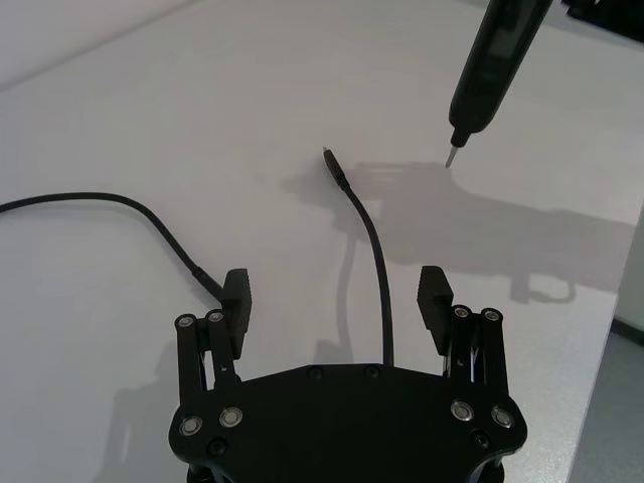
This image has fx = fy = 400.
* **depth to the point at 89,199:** 26.9 cm
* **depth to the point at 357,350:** 21.2 cm
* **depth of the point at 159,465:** 16.9 cm
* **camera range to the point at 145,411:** 18.4 cm
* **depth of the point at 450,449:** 9.0 cm
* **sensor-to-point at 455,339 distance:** 13.9 cm
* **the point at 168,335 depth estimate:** 20.9 cm
